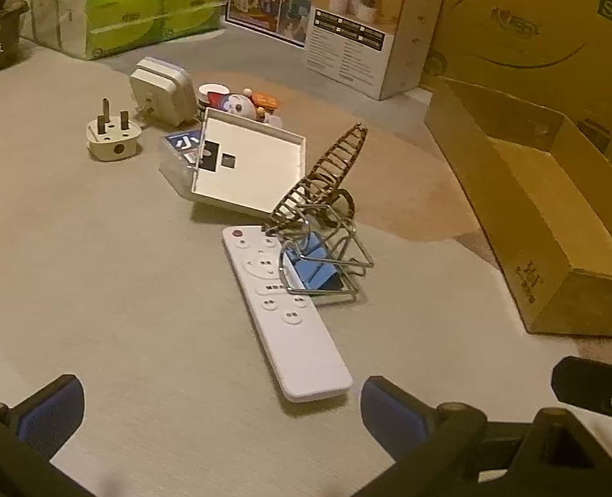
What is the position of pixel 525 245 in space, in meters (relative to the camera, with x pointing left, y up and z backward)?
(-0.175, 0.004, -0.338)

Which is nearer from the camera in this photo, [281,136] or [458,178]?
[281,136]

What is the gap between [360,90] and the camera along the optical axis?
1.939 ft

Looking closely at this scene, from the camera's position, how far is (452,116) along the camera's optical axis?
479 mm

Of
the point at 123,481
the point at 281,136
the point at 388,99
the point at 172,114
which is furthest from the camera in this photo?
the point at 388,99

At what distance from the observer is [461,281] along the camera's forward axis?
0.35 meters

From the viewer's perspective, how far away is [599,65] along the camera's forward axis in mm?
497

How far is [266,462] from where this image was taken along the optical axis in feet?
0.70

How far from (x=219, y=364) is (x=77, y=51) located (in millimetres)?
504

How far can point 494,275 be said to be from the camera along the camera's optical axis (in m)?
0.36

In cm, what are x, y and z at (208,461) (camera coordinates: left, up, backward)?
(4.5, -10.5, -20.7)

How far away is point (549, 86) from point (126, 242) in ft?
1.89

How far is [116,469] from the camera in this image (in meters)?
0.19

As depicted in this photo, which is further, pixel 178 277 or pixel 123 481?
pixel 178 277

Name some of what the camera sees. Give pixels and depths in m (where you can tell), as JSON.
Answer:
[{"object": "white remote", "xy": [284, 313], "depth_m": 0.267}, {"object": "wire rack", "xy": [324, 254]}, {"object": "mat", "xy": [0, 272], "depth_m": 0.257}]

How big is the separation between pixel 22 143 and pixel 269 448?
1.157ft

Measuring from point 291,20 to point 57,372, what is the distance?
2.119ft

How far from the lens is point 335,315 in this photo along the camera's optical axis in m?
0.30
